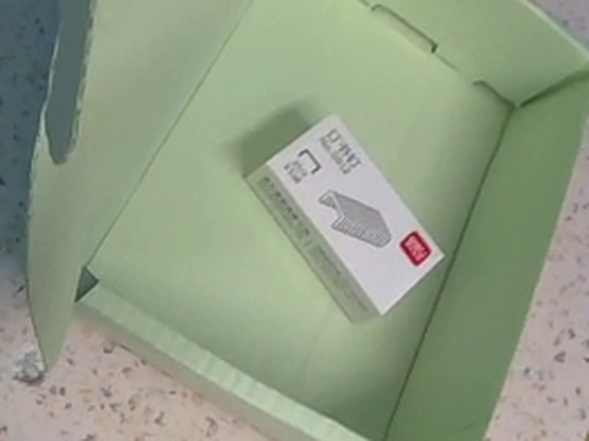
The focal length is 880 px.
(1) As the camera sees it, how much left or right, up or down, and forward or back does the paper box at <232, 66> need to travel to get to the small white box at <338, 208>? Answer in mm. No need to be exact.
Solution: Right by 30 mm, down by 43 mm and back by 24 mm
(2) The small white box at <338, 208> narrower than 70 mm? Yes or no?
Solution: Yes
